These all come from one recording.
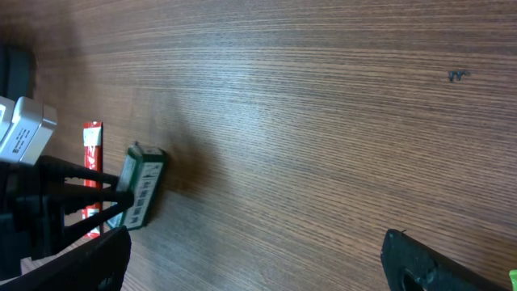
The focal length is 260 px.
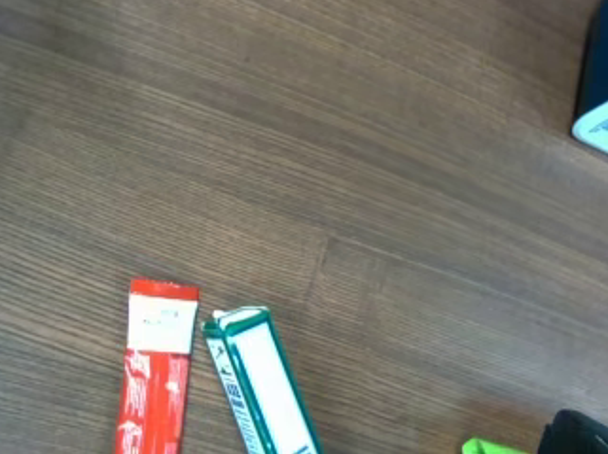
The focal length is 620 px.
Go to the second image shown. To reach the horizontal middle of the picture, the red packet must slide right.
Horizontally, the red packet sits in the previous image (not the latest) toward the left.
